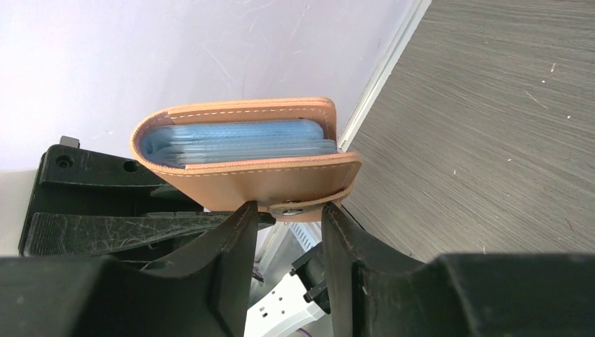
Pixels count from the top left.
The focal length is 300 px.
1. If you measured straight from the spot at pixel x=26, y=225 to the spot at pixel x=440, y=232 with a ruler, what would you get?
That's roughly 45.0 centimetres.
2. How far away from the viewer does the spot at pixel x=125, y=217 sit?
Close to 16.2 centimetres.
3. how about the spot at pixel x=252, y=192, is it farther than 5 centimetres from the camera
Reply YES or NO.
YES
4. So how far is the spot at pixel x=111, y=109 from the spot at pixel x=252, y=192?
~47.9 centimetres
